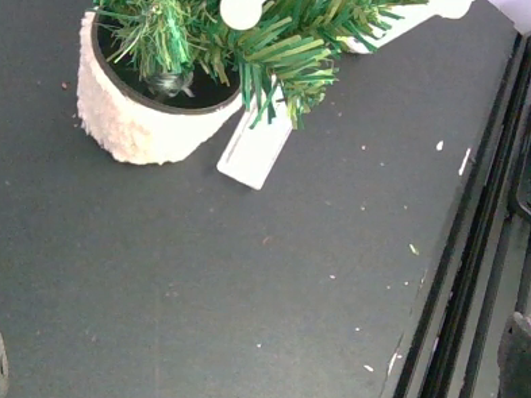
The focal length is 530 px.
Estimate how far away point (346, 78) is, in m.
0.49
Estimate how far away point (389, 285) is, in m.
0.39
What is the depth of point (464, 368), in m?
0.38
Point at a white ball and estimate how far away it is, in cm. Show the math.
Location: (242, 3)
Edge pixels: (220, 8), (261, 8)
Size in the image = 261 - 220 = 41 px
Physical size: about 1.5 cm
Depth = focal length * physical size / size in the image = 530 * 1.5 / 41 = 19.4 cm
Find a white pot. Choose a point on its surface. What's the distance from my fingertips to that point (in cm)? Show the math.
Where the fingertips would meet: pixel (254, 349), depth: about 9.6 cm
White pot: pixel (143, 131), depth: about 30.7 cm
Forward = object depth - fingertip depth = 30.7 - 9.6 = 21.1 cm
Right of the fingertips: about -6.3 cm
Down from the fingertips: about -5.3 cm
Total distance = sqrt(forward^2 + right^2 + down^2) = sqrt(21.1^2 + (-6.3)^2 + (-5.3)^2) = 22.6 cm
